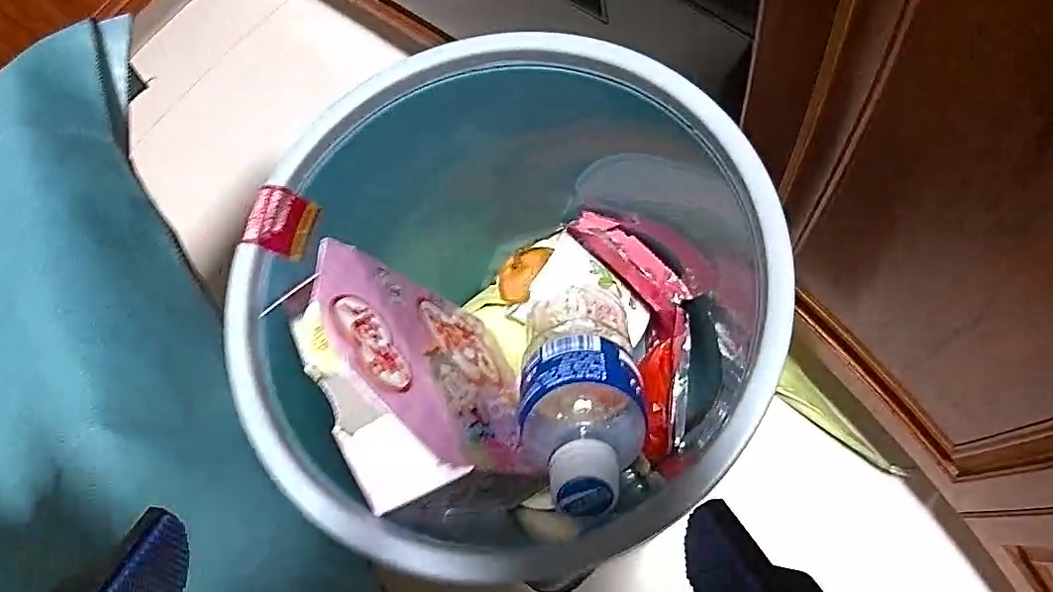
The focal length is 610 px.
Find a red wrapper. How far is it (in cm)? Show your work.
Pixel: (277, 220)
Edge pixels: (269, 252), (292, 191)
Span in the image = √((292 - 269)² + (252 - 191)²) = 65 px
Actual span ≈ 3.1 cm
Distance from the camera = focal length · actual span / span in the image = 610 · 3.1 / 65 = 29.1 cm
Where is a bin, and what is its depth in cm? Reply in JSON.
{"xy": [763, 180], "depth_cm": 20.0}
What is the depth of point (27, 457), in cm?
21.2
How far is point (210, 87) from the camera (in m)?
0.966
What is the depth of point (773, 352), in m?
0.186
